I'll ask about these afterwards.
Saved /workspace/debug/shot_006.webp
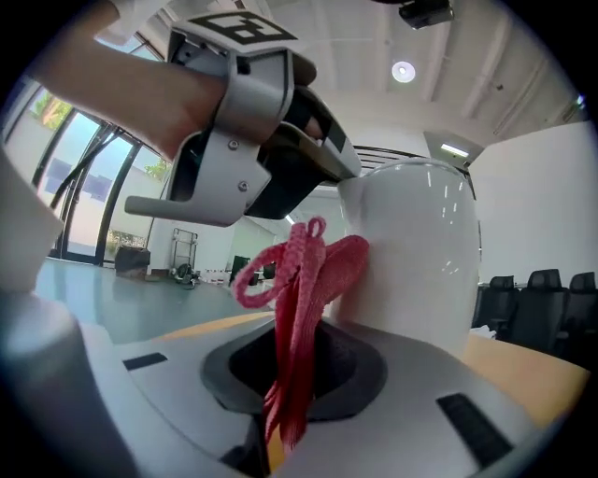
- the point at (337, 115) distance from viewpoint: 3.03 m
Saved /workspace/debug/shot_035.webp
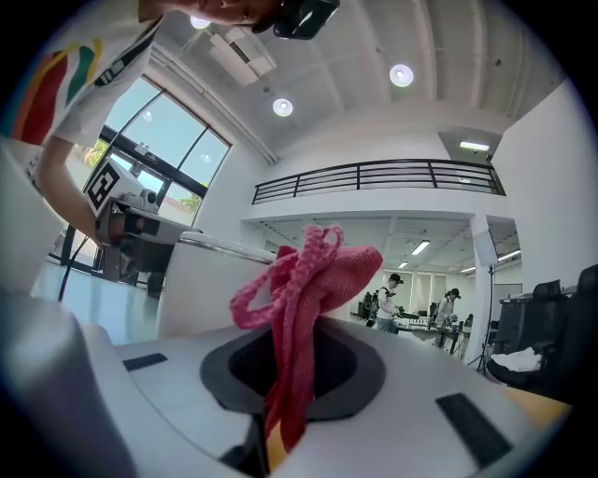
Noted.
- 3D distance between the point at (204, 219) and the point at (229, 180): 1.33 m
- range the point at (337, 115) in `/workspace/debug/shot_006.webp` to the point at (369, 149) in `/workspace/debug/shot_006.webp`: 1.59 m
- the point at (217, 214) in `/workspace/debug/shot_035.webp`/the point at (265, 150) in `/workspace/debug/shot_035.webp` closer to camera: The point at (217, 214) in `/workspace/debug/shot_035.webp`
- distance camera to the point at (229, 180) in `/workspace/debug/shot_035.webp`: 3.57 m
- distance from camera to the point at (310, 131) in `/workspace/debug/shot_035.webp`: 3.87 m
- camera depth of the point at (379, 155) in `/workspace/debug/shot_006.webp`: 2.58 m
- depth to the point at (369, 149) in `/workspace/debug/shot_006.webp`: 2.63 m
